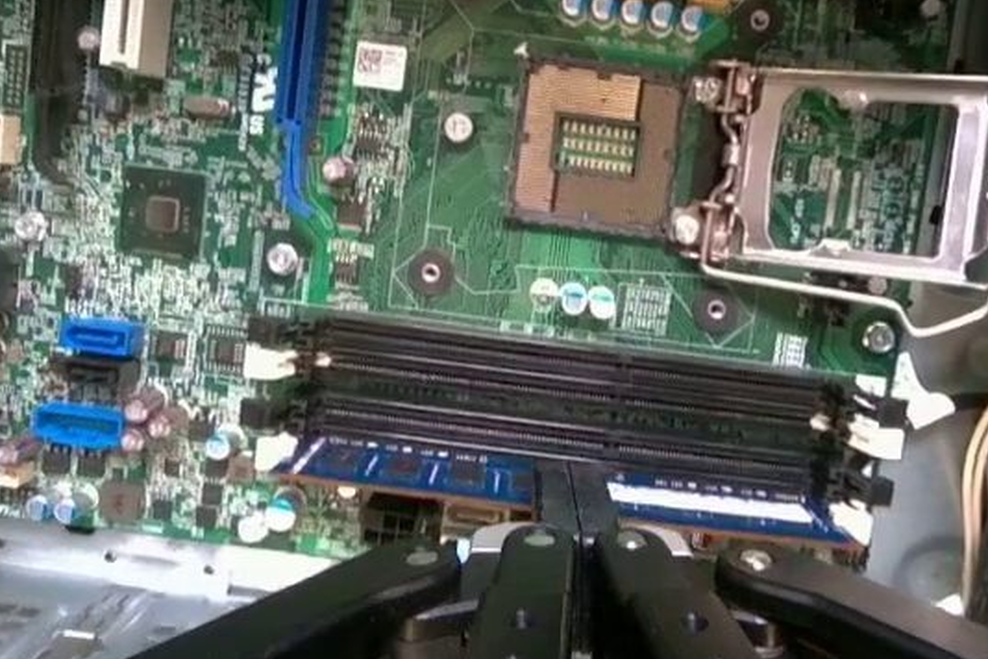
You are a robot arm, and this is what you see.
Prompt: With x counting up from the image's left edge, would assigning the ram's x to the processor socket by mistake give an x that is too large or too small?
Response: Too small

Prompt: Scanning the photo from left to right, which object comes up first: the processor socket or the ram?
Response: The ram

Prompt: Compared with the ram, does the processor socket have more room between it and the photo's top edge?
Response: No

